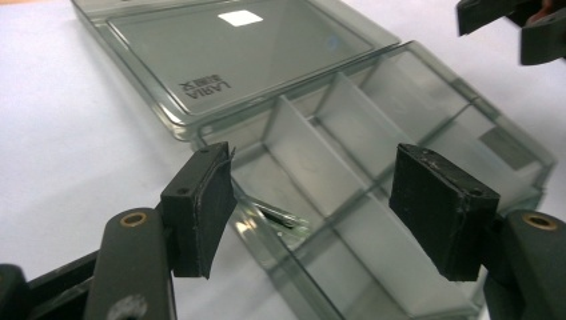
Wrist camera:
Query: Which one's further back, point (176, 51) or point (563, 130)?
Result: Between point (176, 51) and point (563, 130), the one lying at greater depth is point (563, 130).
Query: Point (188, 90) or point (429, 48), farther from camera?
Result: Between point (188, 90) and point (429, 48), the object deeper in the scene is point (429, 48).
Query: Would you say point (425, 102) sits under 10 cm away from the camera? (yes/no)
Result: No
